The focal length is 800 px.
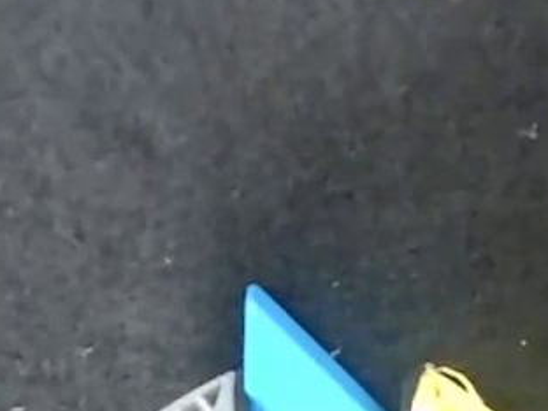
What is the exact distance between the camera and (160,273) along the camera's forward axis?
101 mm

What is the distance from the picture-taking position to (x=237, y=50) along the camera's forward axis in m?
0.091

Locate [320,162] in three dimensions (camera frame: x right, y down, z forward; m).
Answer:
(0.006, -0.005, 0.095)

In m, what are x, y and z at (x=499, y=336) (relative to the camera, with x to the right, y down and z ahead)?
(0.030, 0.017, 0.103)

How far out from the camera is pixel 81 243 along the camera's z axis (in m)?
0.100

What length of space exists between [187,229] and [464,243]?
3.4 cm

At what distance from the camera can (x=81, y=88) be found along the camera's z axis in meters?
0.094

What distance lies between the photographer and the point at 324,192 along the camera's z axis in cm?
9.7

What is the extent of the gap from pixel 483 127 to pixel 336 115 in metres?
0.017

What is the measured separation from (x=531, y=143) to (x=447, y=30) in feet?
0.056

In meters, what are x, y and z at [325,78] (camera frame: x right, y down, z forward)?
(0.006, -0.014, 0.092)

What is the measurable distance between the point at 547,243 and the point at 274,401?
41 millimetres

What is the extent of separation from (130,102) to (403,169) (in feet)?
0.107

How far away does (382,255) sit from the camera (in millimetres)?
99

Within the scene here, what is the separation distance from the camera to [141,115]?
94 mm

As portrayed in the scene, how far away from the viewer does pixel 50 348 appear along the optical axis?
0.106 meters

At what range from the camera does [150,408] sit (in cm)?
10.8
